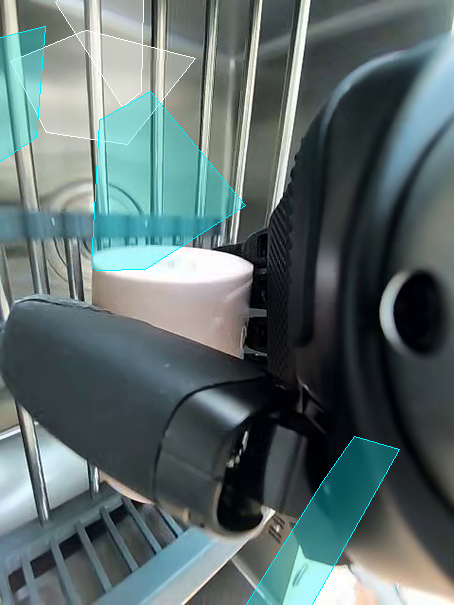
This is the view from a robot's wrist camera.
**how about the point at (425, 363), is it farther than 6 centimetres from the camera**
No

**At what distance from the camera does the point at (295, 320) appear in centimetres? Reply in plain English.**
The point at (295, 320) appears at a camera distance of 6.5 centimetres.

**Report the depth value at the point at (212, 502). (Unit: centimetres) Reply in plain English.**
From where the picture was taken, the point at (212, 502) is about 5.4 centimetres away.

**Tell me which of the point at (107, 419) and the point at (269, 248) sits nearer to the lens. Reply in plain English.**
Of the two, the point at (107, 419) and the point at (269, 248), the one nearest the camera is the point at (107, 419).

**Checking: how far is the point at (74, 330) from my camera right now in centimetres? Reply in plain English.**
The depth of the point at (74, 330) is 8.3 centimetres.

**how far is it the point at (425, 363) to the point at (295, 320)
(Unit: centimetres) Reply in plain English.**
From the point at (425, 363) to the point at (295, 320) it is 2.6 centimetres.

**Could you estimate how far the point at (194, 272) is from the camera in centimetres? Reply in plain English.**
The estimated depth of the point at (194, 272) from the camera is 9.9 centimetres.

